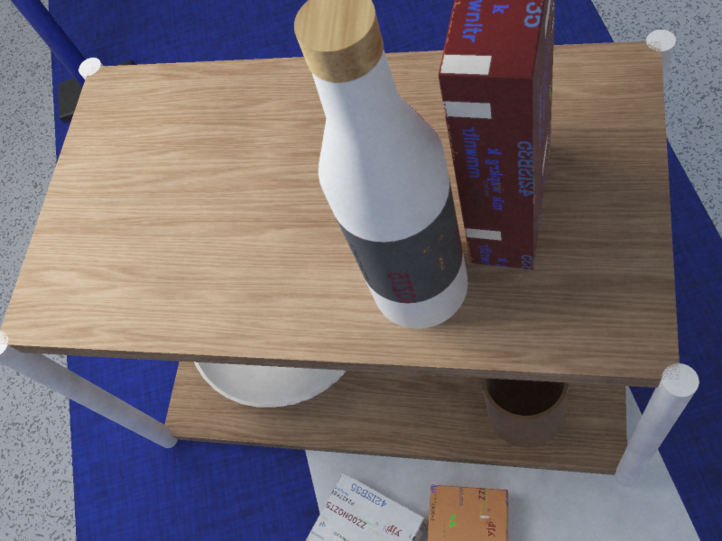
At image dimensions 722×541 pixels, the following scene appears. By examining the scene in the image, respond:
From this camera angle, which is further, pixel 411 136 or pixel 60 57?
pixel 60 57

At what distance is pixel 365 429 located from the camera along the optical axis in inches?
28.10

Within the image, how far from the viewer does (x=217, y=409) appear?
75.4 centimetres

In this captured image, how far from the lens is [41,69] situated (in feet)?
7.12

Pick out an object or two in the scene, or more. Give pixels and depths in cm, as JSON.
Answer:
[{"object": "box", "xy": [499, 122], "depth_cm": 33.5}, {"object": "bottle", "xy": [383, 169], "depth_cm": 32.1}]

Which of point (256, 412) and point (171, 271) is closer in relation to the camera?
point (171, 271)

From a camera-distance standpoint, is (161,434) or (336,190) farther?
(161,434)

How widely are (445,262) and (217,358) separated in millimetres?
173

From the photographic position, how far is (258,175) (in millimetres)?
537

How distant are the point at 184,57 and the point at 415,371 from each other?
0.69 metres

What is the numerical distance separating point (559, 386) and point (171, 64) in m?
0.42

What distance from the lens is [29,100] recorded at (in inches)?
83.73

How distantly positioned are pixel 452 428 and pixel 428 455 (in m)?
0.03

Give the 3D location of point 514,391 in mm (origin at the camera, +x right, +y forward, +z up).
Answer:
(142, 696, -112)

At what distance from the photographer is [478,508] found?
65.2 centimetres

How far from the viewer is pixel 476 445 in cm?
68.6

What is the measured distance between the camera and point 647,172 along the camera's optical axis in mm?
476

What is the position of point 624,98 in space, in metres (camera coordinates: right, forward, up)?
(0.176, 0.503, 0.115)
